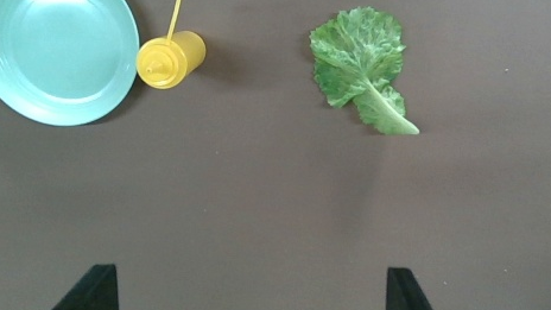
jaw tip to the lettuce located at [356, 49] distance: 0.42 meters.
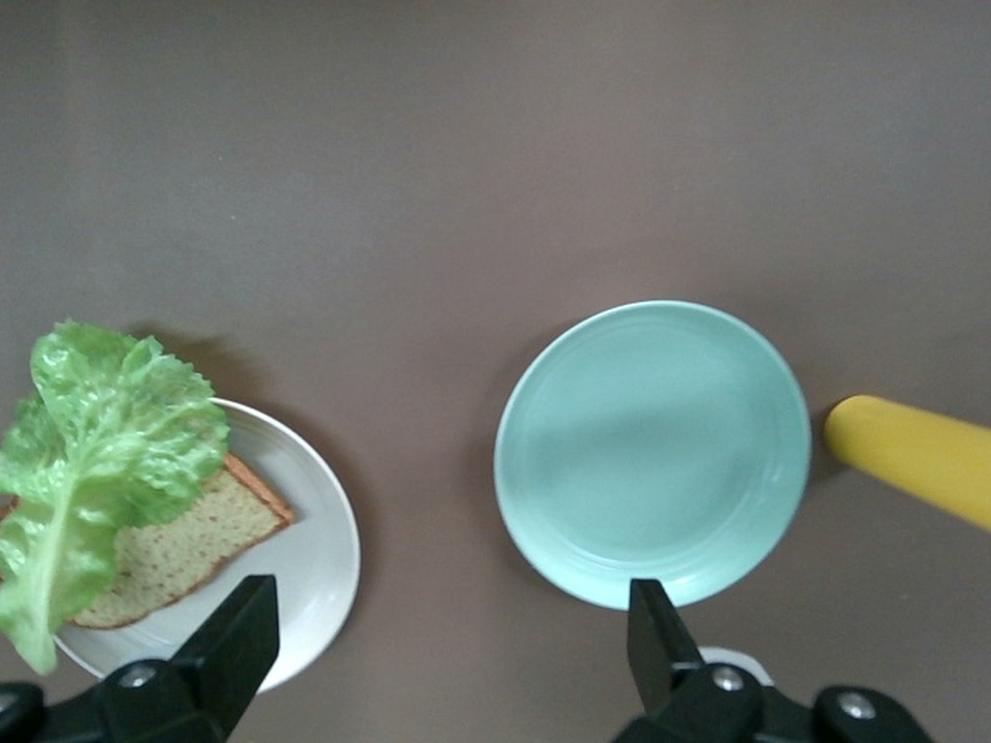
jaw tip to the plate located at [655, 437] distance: 0.25 meters.
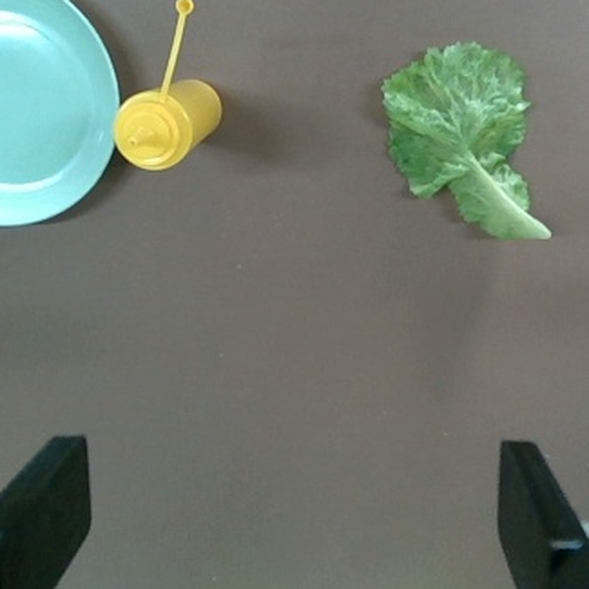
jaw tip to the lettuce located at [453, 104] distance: 0.42 meters.
